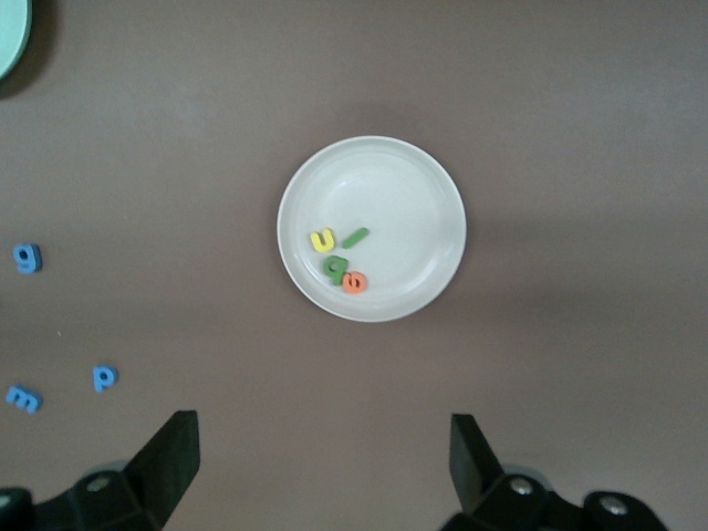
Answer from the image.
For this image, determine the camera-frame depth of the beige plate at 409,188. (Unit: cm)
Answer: 45.8 centimeters
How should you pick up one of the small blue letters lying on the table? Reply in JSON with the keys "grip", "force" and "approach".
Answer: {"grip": "pinch the letter by its opposite outer edges", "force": "gentle", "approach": "from above, with the fingertips low to the table because the letter is thin"}
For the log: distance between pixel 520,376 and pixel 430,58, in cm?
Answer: 37.5 centimeters
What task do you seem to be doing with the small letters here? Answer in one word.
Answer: Sorting
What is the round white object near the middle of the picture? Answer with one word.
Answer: Plate
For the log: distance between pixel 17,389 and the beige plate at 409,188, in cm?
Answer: 54.4 centimeters
